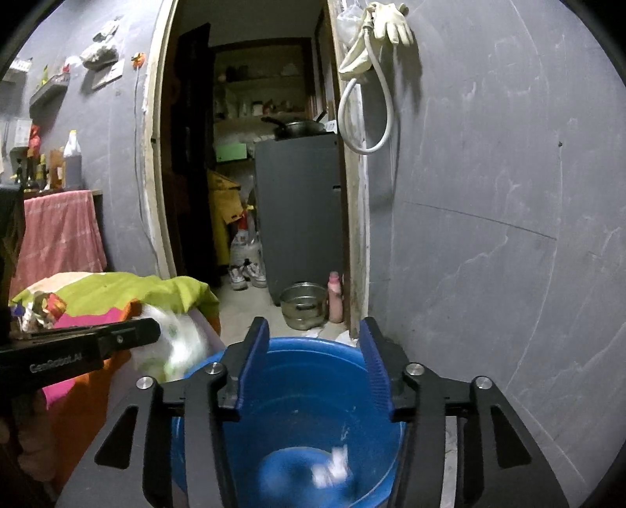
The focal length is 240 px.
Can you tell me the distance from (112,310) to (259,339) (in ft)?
0.794

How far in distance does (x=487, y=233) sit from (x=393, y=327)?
1.891 feet

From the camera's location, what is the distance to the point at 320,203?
112.4 centimetres

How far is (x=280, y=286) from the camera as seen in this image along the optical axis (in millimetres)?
1206

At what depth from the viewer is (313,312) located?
1.023 m

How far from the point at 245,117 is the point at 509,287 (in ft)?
6.764

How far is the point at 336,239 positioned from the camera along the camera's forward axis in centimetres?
118.2

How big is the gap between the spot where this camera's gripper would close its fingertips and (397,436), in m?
0.173

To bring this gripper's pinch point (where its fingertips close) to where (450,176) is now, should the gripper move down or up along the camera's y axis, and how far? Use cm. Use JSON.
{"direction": "up", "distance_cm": 22.7}

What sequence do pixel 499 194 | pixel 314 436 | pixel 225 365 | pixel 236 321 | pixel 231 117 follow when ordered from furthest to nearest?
pixel 231 117
pixel 236 321
pixel 314 436
pixel 499 194
pixel 225 365

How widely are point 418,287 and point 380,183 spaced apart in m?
0.359

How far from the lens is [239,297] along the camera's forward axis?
1.385m

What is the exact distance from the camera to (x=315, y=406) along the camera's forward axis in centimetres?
34.3

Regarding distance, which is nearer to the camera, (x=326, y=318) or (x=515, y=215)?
(x=515, y=215)

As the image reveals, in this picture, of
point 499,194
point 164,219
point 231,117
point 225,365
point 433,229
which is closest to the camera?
point 225,365

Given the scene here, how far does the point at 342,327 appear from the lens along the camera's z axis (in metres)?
1.032

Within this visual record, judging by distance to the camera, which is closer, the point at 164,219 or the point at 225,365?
the point at 225,365

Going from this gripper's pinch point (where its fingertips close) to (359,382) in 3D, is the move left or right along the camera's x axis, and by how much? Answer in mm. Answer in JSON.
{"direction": "right", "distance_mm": 63}

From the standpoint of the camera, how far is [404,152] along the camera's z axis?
634 mm

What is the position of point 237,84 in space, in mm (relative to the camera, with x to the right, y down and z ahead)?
(-628, -1521, 1593)

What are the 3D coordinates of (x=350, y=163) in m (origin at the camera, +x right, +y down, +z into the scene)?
(0.135, -0.328, 0.757)

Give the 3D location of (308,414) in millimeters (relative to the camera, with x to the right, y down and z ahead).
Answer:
(-4, 263, 349)

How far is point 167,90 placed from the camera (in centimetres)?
63.8

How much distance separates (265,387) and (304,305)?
67.7 cm

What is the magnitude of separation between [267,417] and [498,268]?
49.4 cm

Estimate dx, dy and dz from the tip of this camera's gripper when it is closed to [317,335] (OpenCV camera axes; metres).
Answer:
(0.026, 0.280, 0.861)

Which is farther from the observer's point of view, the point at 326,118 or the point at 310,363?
the point at 326,118
